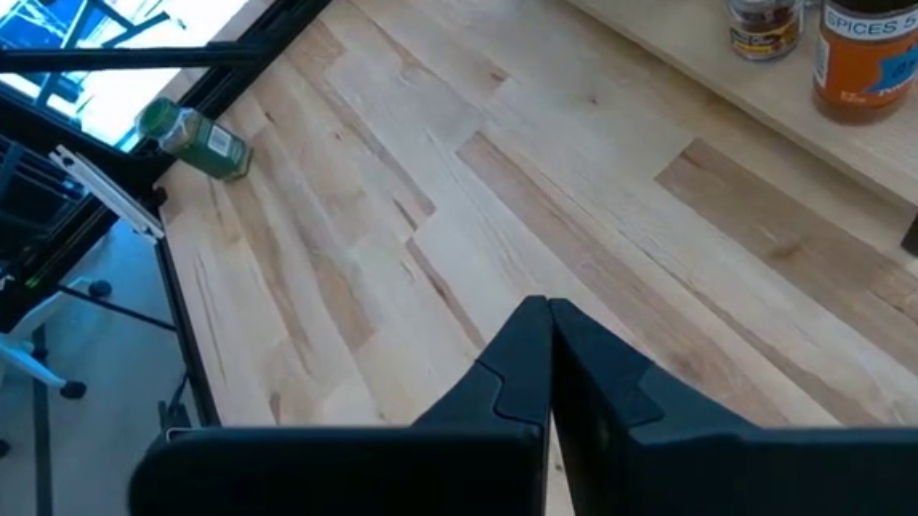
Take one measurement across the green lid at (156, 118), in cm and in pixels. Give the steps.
Actual size ≈ 4.4 cm
Edge pixels: (142, 133), (173, 103)
Size in the image = √((173 − 142)² + (133 − 103)²) = 43 px
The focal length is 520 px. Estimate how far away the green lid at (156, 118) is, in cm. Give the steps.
Distance from the camera = focal length × actual size ÷ size in the image = 520 × 4.4 ÷ 43 = 53.2 cm
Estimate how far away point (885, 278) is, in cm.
28.5
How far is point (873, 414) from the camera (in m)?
0.263
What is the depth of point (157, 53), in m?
0.607
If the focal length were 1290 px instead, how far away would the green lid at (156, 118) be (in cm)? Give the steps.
Distance from the camera = focal length × actual size ÷ size in the image = 1290 × 4.4 ÷ 43 = 132.0 cm
